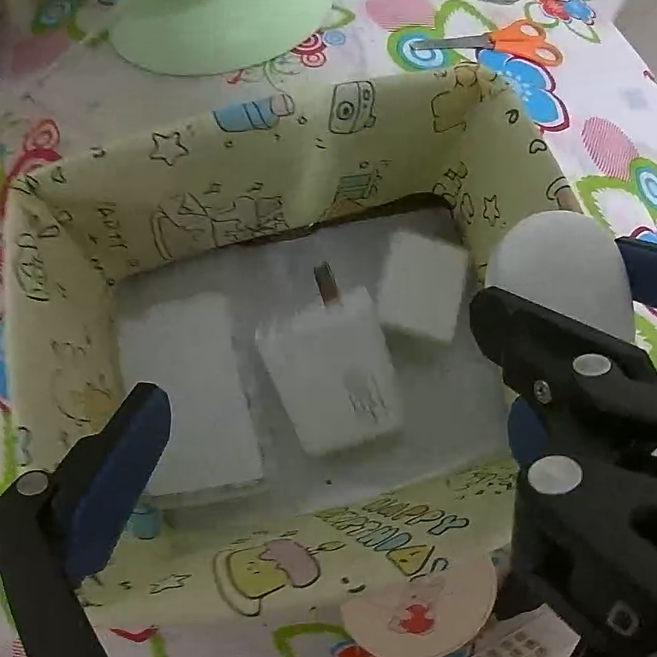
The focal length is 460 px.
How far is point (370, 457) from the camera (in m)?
0.193
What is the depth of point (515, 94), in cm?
16.1
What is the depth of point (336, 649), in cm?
16.3
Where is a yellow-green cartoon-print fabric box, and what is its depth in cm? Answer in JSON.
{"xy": [257, 129], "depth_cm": 15.2}
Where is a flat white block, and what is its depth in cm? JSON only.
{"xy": [190, 383], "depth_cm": 17.1}
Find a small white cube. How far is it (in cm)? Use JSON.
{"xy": [421, 294], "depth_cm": 19.8}
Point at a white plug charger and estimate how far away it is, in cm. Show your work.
Location: (332, 376)
Opposite edges: (308, 306), (360, 444)
Apparent size = sqrt((360 - 308)**2 + (444 - 306)**2) = 147 px
True size ~ 6.1 cm
Distance = focal length * true size / apparent size = 460 * 6.1 / 147 = 19.1 cm
